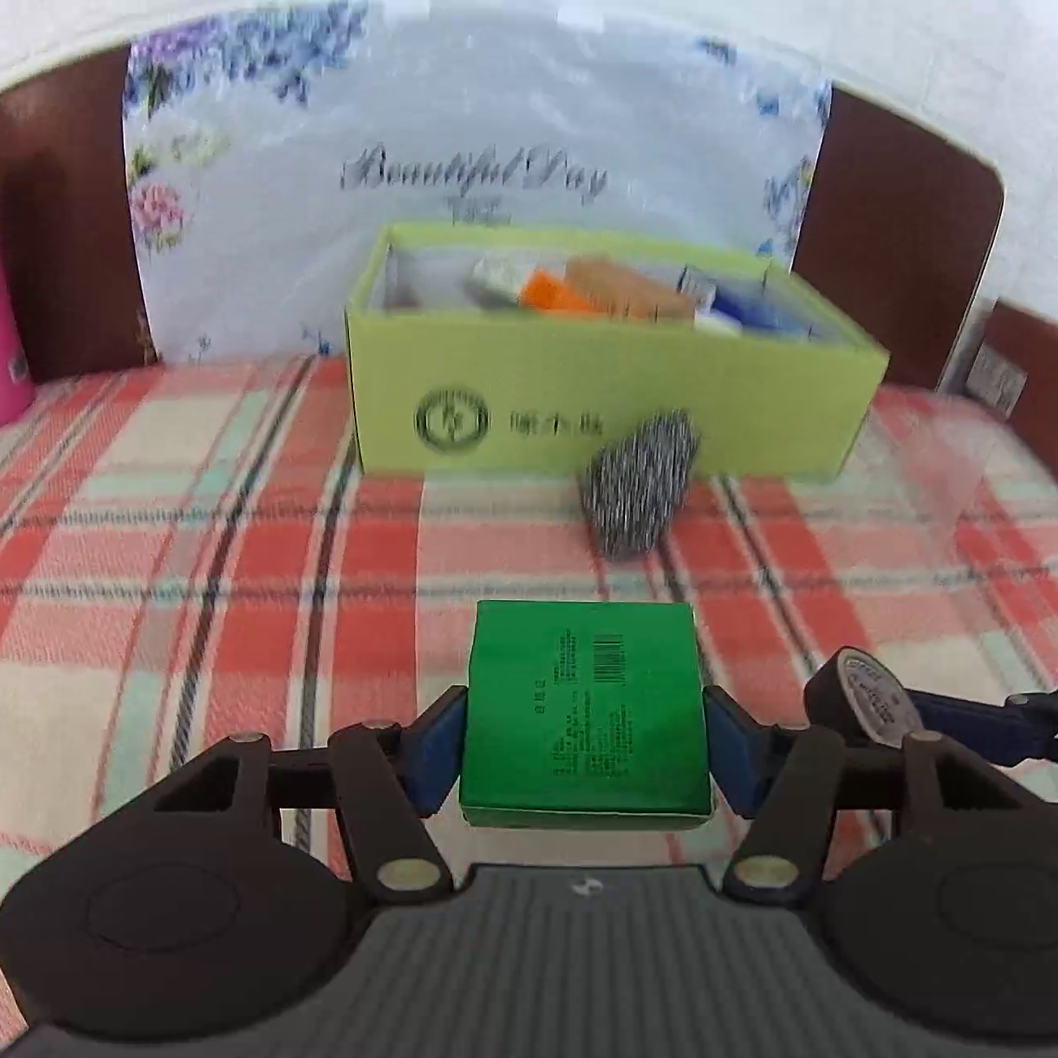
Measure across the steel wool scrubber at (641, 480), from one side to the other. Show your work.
Real size ≈ 4.6 cm
Edge pixels: (615, 440), (670, 524)
Size in pixels = √((670 - 615)² + (524 - 440)²) = 100 px
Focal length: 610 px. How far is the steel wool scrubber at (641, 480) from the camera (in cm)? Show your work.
Distance = focal length × real size / size in pixels = 610 × 4.6 / 100 = 28.1 cm
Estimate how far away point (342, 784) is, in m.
0.08
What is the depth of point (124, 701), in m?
0.18
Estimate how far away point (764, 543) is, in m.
0.30
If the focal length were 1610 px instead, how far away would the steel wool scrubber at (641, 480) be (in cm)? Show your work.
Distance = focal length × real size / size in pixels = 1610 × 4.6 / 100 = 74.1 cm
